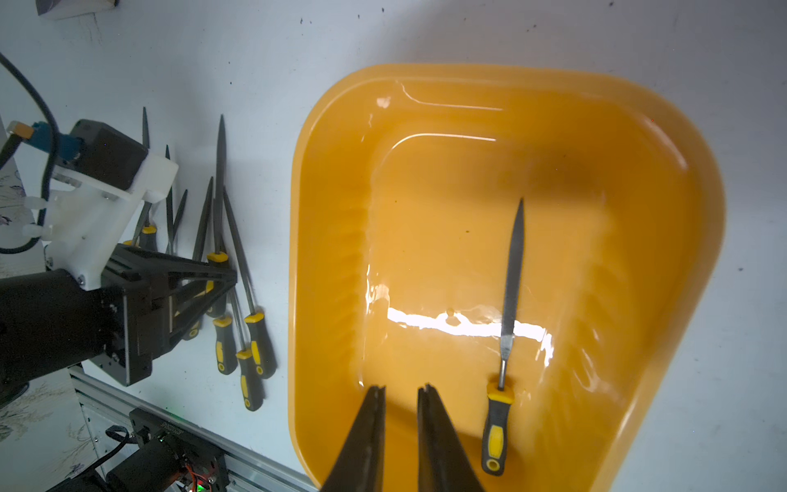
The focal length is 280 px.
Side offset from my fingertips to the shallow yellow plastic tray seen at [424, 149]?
right by 0.7 inches
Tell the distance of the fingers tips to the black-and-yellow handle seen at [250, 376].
9.8 inches
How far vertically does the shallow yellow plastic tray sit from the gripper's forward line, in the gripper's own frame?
up by 2.4 inches
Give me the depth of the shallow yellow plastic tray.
6.9 inches
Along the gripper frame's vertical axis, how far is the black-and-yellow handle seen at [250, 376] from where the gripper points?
down by 5.9 inches
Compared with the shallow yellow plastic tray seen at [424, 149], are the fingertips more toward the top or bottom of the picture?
bottom
